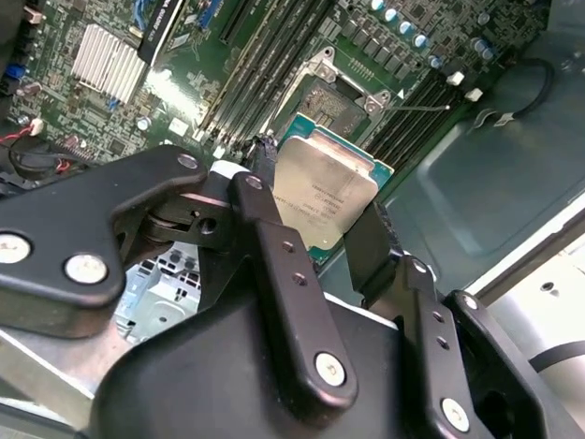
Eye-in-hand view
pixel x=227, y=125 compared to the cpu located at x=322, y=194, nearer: cpu located at x=322, y=194
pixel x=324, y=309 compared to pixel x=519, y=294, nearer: pixel x=324, y=309
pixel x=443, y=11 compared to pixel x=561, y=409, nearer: pixel x=561, y=409
